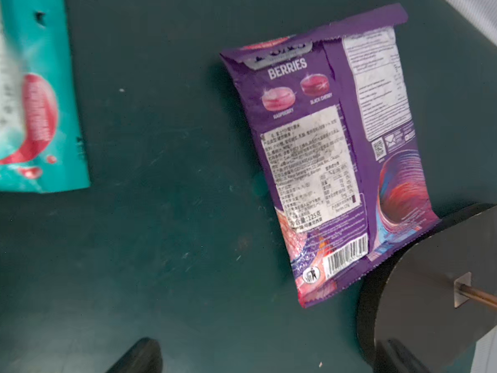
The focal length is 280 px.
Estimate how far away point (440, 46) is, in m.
0.249
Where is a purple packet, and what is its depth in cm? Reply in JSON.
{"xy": [330, 148], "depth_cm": 17.5}
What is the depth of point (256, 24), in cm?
16.9
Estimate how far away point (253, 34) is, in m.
0.169
